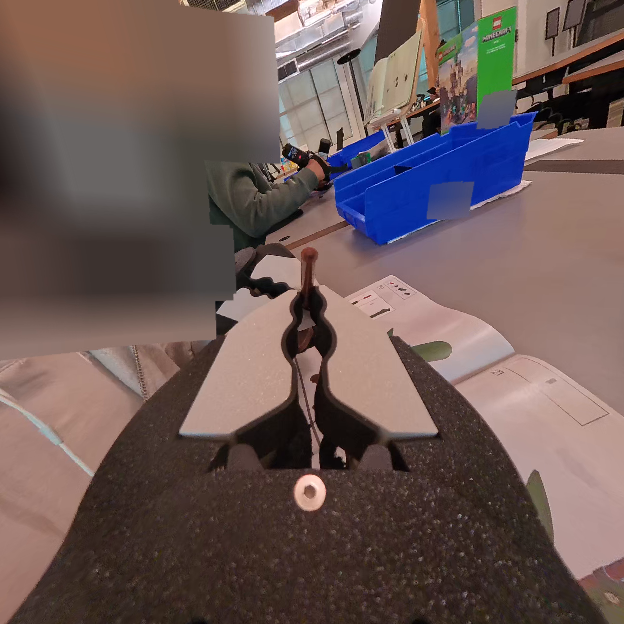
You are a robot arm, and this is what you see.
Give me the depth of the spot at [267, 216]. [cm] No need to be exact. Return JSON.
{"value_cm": 86}
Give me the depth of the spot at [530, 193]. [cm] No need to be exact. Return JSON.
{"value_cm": 42}
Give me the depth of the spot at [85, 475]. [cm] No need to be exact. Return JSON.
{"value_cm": 17}
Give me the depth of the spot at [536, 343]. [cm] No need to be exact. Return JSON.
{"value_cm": 21}
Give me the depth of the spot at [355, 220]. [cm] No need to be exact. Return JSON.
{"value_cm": 50}
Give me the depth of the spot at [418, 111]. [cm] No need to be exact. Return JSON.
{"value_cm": 350}
